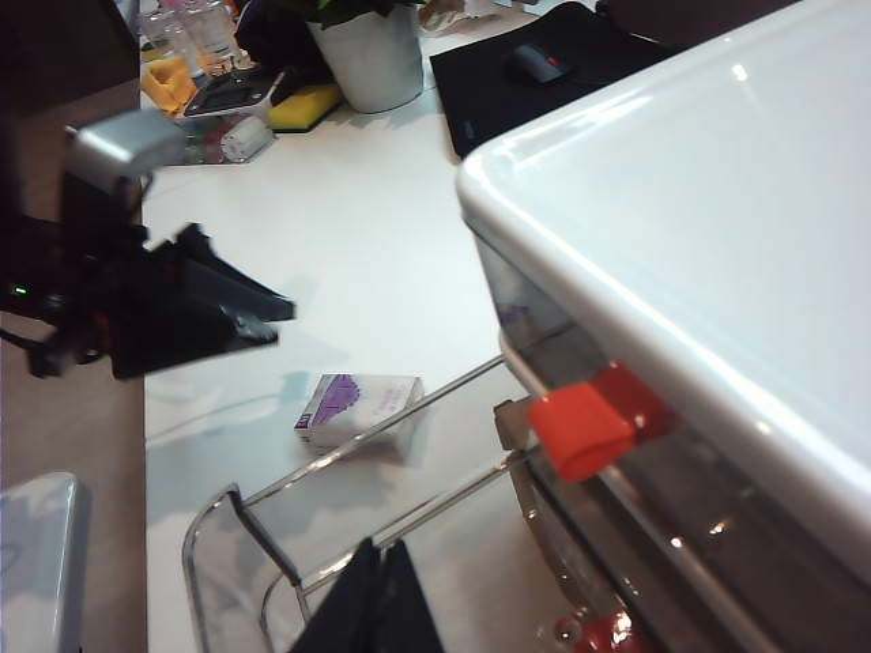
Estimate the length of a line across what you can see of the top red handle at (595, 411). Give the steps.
Real size ≈ 1.6 cm
Endpoints: (578, 383), (621, 455)
Size in pixels = sqrt((621 - 578)^2 + (455 - 383)^2) = 84 px
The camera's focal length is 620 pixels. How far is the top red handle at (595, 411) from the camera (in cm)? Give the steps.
Depth = focal length * real size / size in pixels = 620 * 1.6 / 84 = 11.8 cm
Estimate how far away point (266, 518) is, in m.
0.395
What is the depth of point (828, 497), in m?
0.070
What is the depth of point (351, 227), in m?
0.656
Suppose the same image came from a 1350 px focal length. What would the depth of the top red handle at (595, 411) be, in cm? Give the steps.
Depth = focal length * real size / size in pixels = 1350 * 1.6 / 84 = 25.7 cm
